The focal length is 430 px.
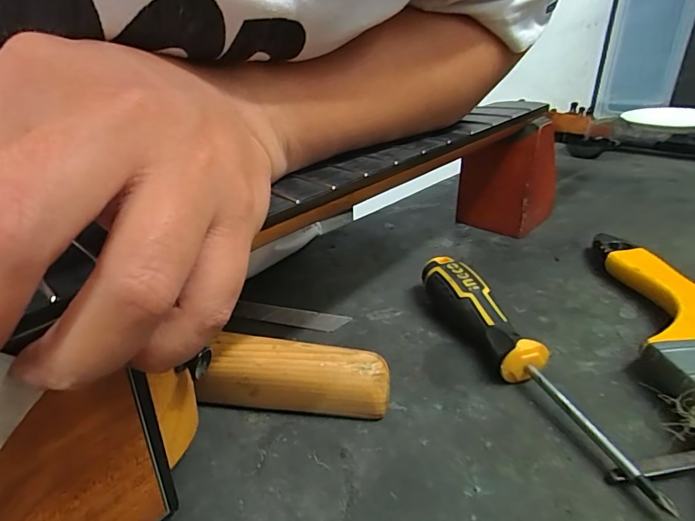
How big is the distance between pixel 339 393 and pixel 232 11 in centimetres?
17.1

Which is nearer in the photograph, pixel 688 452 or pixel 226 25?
pixel 226 25

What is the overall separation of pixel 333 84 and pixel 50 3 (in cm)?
11.1

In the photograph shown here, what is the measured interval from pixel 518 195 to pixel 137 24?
324 millimetres

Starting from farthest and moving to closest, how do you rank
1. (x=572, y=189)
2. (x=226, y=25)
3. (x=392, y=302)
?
(x=572, y=189)
(x=392, y=302)
(x=226, y=25)

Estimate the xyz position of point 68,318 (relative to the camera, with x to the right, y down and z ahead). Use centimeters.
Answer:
(-5.8, 1.2, 8.2)

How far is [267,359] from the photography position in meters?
0.219

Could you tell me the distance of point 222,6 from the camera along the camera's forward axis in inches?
5.18

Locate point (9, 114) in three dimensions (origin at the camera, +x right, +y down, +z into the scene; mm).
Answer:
(-75, -32, 85)

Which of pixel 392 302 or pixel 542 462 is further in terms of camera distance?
pixel 392 302

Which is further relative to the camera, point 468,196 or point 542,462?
point 468,196

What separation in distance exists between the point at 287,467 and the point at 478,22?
24.8cm

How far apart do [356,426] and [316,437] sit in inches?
0.80

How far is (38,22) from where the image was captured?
11.5cm

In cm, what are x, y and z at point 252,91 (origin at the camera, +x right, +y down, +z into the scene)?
(-3.8, -6.6, 16.2)

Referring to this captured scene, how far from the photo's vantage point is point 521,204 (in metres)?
0.376

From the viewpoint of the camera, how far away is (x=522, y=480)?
19.6 cm

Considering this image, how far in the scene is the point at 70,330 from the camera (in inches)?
3.23

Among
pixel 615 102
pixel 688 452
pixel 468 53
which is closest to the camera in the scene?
pixel 688 452

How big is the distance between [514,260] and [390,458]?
21.2 centimetres

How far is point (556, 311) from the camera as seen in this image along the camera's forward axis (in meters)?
0.298

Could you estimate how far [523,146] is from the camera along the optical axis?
1.183 feet

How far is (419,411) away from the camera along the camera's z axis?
0.226 meters
